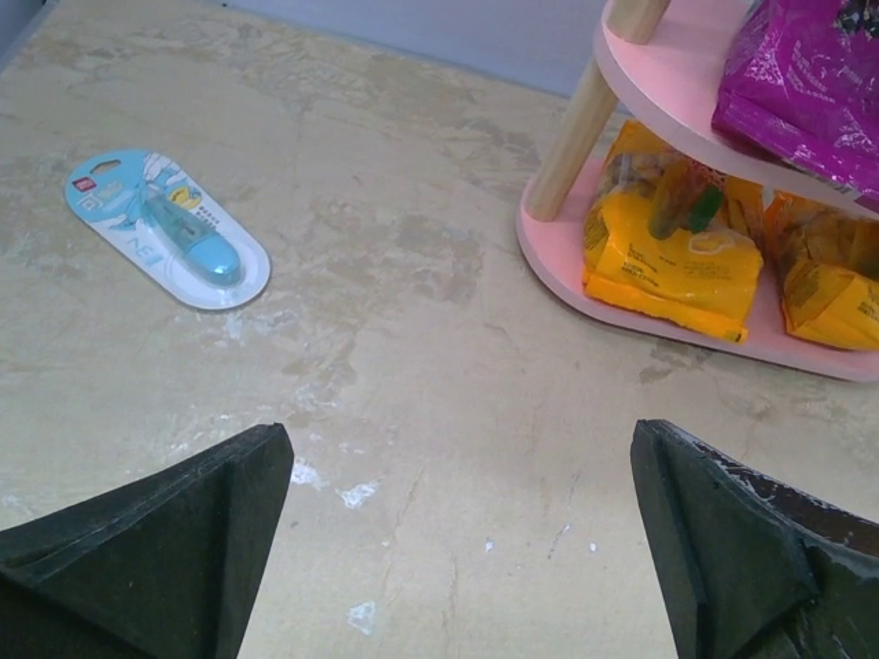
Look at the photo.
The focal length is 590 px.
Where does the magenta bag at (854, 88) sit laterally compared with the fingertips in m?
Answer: Right by 0.193 metres.
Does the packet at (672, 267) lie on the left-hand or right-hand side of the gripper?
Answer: Right.
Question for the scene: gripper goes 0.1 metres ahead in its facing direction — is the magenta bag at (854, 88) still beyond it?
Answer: Yes.
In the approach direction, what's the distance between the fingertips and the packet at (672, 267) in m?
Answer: 0.254 metres.
